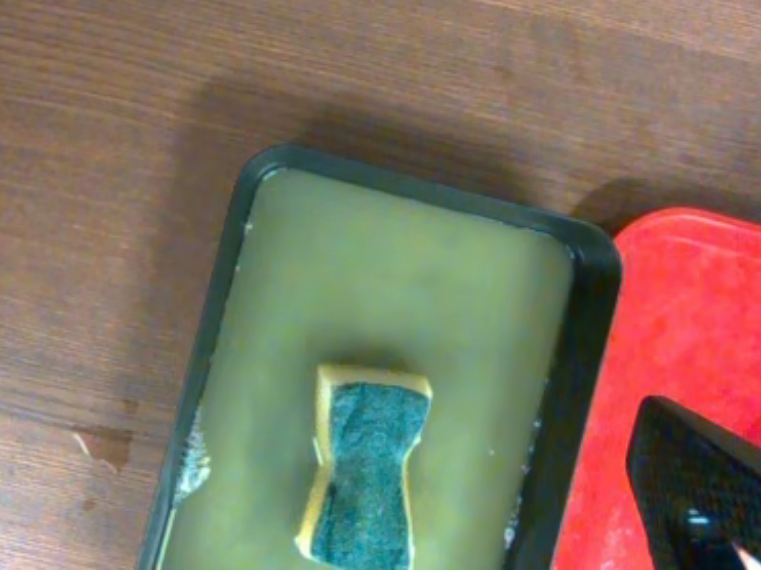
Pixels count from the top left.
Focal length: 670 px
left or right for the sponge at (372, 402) right
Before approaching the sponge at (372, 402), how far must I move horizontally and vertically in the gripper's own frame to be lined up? right by 1.2 in, then down by 6.0 in
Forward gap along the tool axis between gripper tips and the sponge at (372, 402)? 6.8 in
